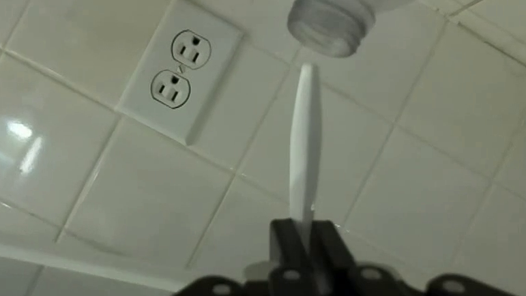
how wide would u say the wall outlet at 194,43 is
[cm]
6.8
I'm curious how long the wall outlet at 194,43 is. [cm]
11.1
